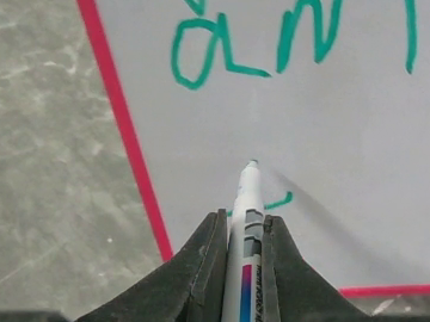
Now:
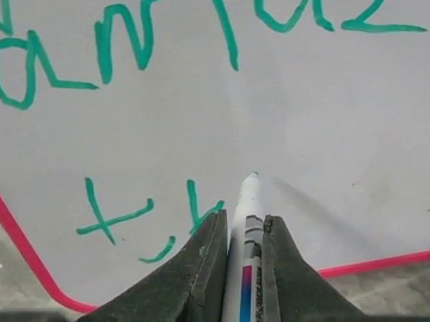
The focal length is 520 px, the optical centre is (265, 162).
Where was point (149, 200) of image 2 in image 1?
[289, 194]
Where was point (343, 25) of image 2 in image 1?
out of view
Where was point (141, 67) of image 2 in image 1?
[317, 60]
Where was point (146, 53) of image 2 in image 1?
[326, 46]
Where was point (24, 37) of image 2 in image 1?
[213, 19]
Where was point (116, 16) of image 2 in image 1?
[307, 7]
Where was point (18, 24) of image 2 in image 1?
[211, 6]
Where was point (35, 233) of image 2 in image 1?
[170, 212]
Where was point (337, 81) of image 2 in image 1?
out of view
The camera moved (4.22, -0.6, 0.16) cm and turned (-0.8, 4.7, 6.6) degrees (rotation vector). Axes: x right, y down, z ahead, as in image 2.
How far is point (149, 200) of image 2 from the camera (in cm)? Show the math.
Same point in image 1: (289, 194)
Lens distortion: small
Corrected for the turn = (289, 194) rotated by (0.8, -4.7, -6.6) degrees = (250, 186)
Shift in x = 250 - 149 = 101 px
Pixels from centre = 250 - 265 = -15 px
Depth = (focal length × move right - pixels from centre × move ahead) / shift = (520 × 4.22 - (-15) × 0.16) / 101 = (2194.4 - (-2.4)) / 101 = 2196.8 / 101 = 21.8 cm
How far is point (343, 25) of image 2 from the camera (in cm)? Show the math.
Same point in image 1: out of view, so can't triangulate
Depth by eye ≈ 17.8 cm
